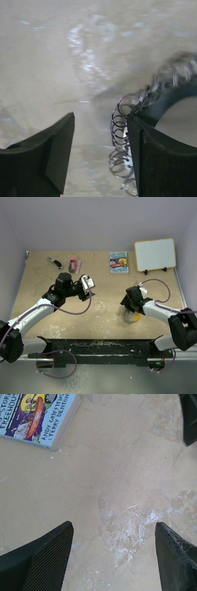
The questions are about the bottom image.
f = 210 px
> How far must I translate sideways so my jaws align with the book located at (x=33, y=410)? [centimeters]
left: 18.9
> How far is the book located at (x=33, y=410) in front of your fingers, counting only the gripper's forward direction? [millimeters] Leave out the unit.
355
